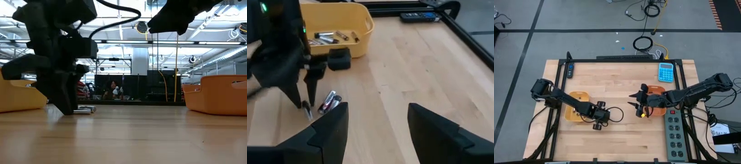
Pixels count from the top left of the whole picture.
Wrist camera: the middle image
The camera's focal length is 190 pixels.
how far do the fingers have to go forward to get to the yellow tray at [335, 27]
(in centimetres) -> 42.9 centimetres
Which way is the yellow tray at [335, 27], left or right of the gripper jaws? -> left
